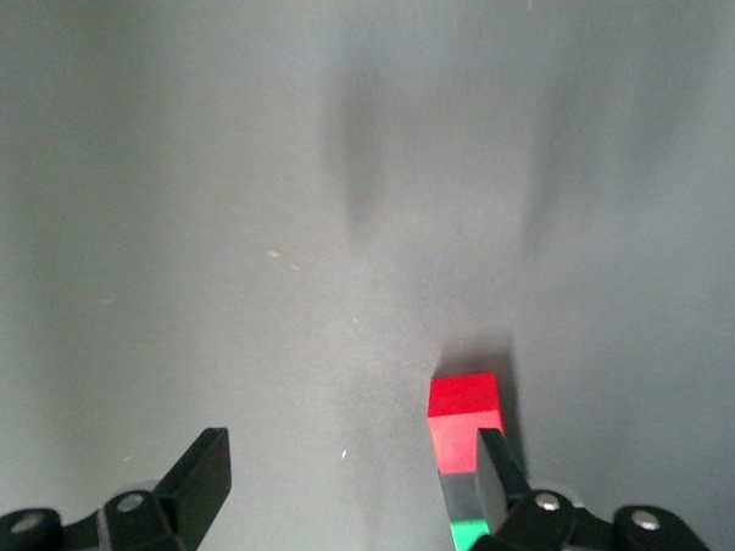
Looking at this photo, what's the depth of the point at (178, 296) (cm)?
26.3 centimetres
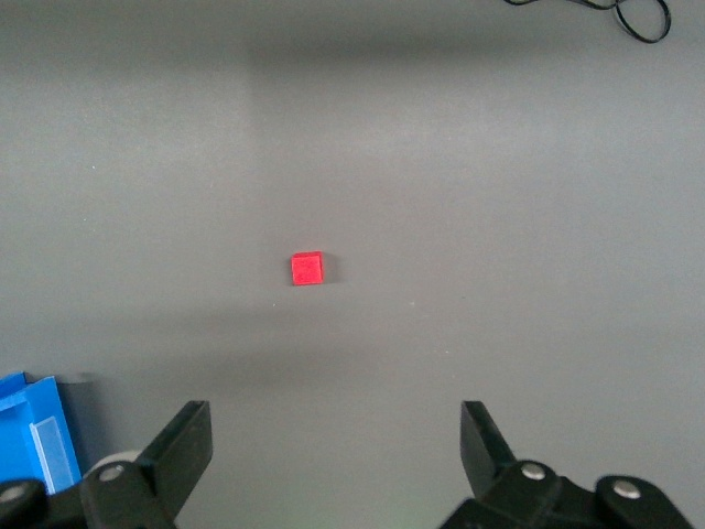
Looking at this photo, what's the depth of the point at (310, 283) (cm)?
55.7 centimetres
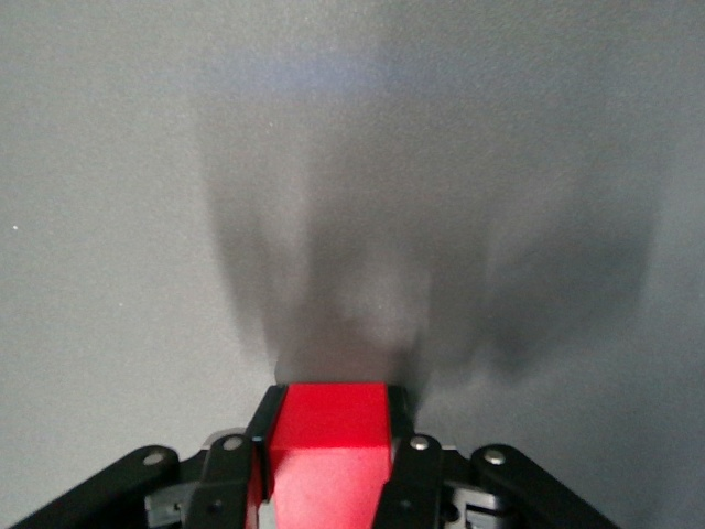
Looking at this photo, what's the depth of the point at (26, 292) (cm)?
15.0 centimetres
